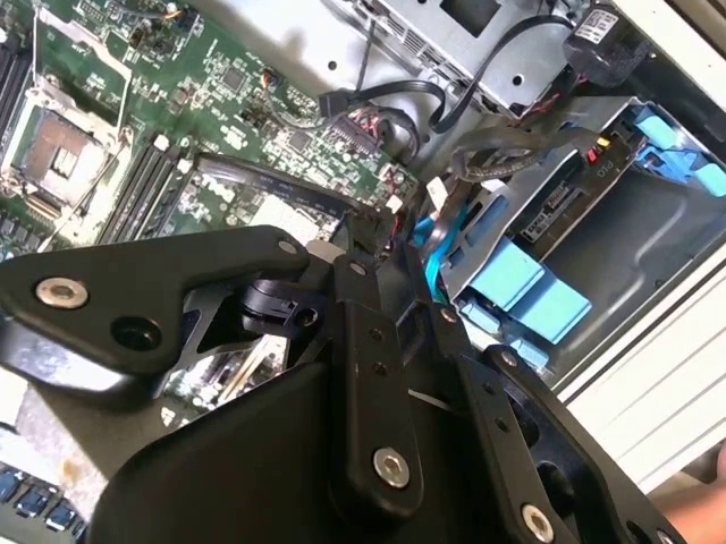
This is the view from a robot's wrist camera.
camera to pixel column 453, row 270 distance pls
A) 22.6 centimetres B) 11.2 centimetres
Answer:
A)
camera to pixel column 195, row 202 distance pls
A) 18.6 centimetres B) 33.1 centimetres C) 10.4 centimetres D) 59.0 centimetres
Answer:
B)
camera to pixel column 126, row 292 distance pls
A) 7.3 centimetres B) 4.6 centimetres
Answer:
A)
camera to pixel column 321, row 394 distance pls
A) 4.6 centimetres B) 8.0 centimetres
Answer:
B)
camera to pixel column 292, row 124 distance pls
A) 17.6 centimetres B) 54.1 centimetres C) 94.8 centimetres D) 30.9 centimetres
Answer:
D)
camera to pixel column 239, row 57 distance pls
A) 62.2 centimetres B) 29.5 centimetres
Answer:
B)
